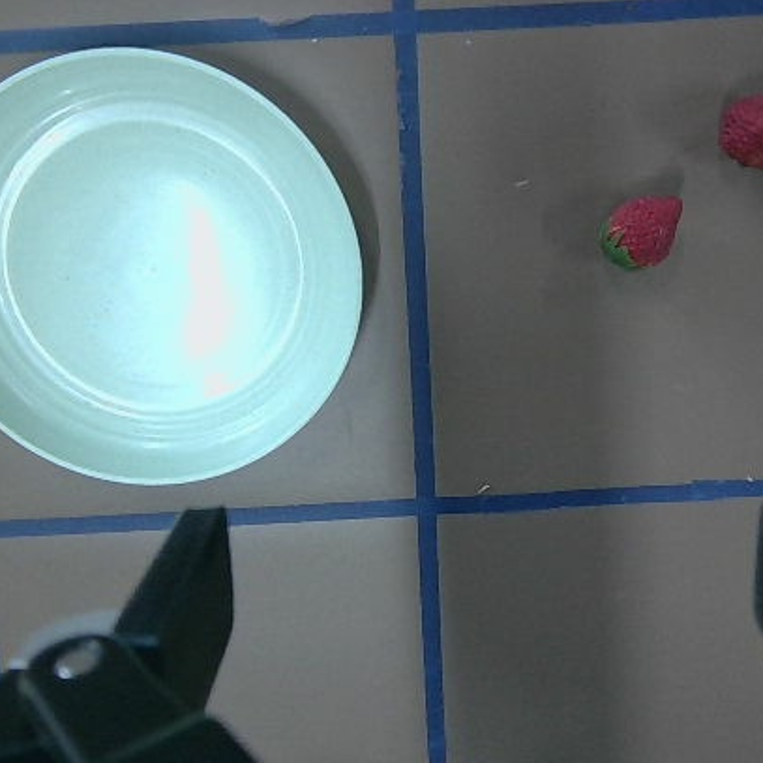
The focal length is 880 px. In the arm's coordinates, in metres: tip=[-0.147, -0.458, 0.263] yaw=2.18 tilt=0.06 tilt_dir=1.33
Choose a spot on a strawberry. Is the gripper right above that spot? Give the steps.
Strawberry: at (642, 229)
Spot straight below the gripper: (444, 252)
Offset right in the image: about 0.087 m
Offset up in the image: about 0.013 m
Image right, in the arm's axes = (cos(yaw), sin(yaw)) = (cos(2.18), sin(2.18)) = (-0.572, 0.820)
Image up, in the arm's axes = (-sin(yaw), cos(yaw)) = (-0.820, -0.572)
Move = offset right * image right + offset up * image up = 0.087 * (-0.572, 0.820) + 0.013 * (-0.820, -0.572) = (-0.060, 0.064) m
Goal = tip + move = (-0.147, -0.458) + (-0.060, 0.064) = (-0.207, -0.394) m
Length of the move = sqrt((-0.060)^2 + 0.064^2) = 0.088 m
Lined up (within 0.02 m)? 0.088 >= 0.02, so no
